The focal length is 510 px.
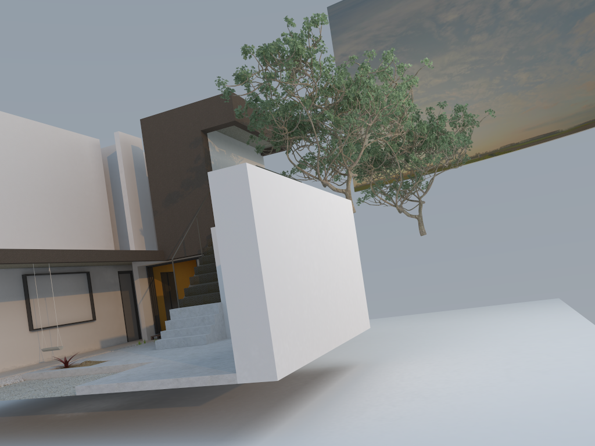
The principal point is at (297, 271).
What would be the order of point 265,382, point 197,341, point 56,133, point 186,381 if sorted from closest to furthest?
point 186,381 < point 265,382 < point 197,341 < point 56,133

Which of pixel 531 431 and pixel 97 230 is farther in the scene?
pixel 97 230

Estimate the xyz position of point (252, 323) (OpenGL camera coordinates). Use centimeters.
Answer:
(-49, -56, -554)

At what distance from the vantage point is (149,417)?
752 cm

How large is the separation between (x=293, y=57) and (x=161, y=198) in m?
5.53

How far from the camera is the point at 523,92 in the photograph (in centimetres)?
1946

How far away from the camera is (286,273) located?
610 centimetres

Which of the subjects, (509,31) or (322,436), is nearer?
(322,436)

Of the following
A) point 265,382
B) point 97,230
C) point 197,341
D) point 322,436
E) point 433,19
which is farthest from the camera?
point 433,19

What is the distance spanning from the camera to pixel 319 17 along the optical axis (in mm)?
9145

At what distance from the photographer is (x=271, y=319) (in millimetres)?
5531

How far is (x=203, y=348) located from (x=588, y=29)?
682 inches

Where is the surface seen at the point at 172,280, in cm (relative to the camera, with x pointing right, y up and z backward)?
(-377, -26, -1543)

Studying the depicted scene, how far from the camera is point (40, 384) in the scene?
322 inches

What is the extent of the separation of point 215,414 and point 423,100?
61.9 ft

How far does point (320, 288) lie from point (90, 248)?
8743 millimetres

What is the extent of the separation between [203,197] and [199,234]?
50.5 inches

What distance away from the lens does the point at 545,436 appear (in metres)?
4.46

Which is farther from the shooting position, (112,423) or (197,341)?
(197,341)

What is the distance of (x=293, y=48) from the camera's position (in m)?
8.98

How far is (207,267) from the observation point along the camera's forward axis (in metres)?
11.4

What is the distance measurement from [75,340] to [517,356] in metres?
10.1

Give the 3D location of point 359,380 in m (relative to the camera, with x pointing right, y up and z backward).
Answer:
(0.97, -1.70, -8.02)
